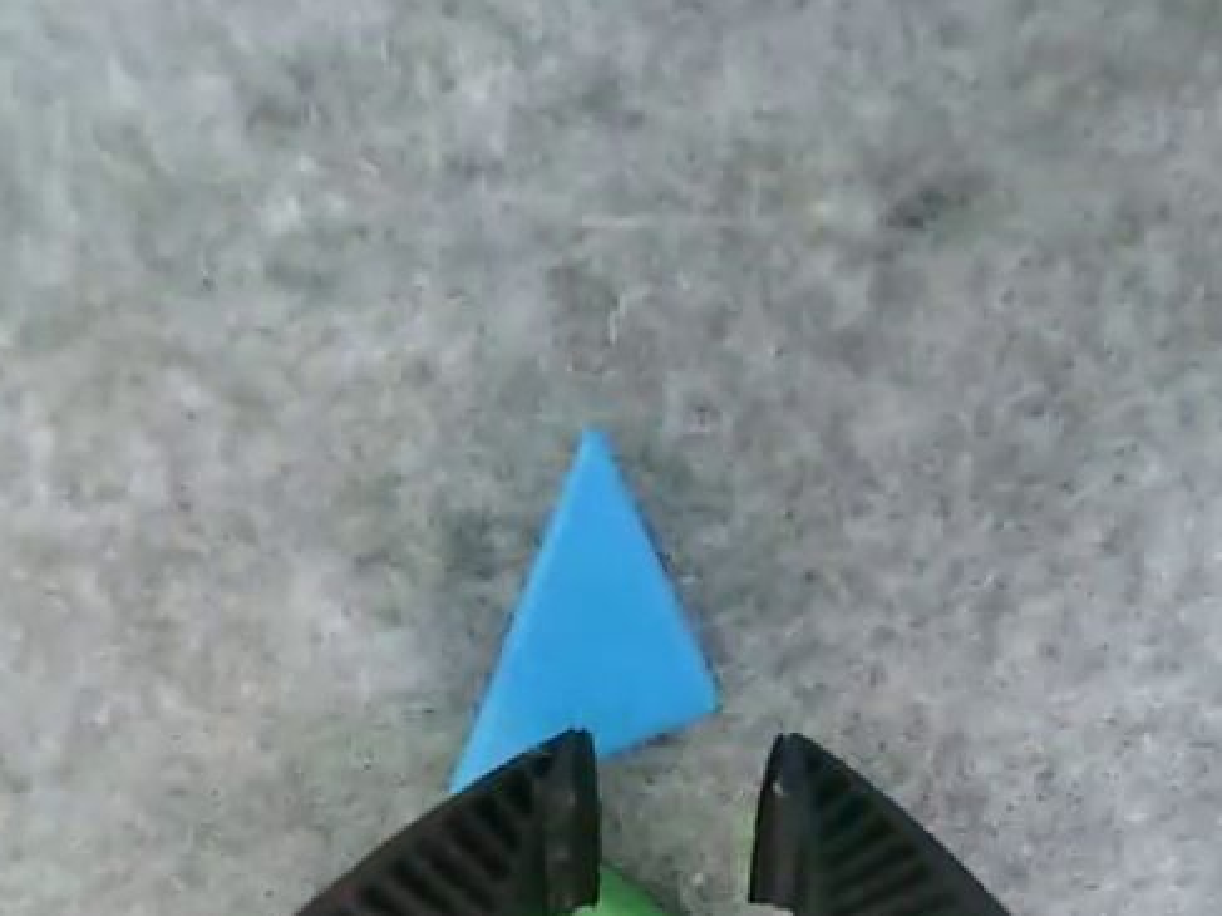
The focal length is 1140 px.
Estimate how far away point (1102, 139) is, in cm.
12.3
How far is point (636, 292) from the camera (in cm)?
12.4
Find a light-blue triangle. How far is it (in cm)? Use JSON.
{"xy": [603, 661], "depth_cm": 12.7}
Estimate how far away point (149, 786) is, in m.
0.138
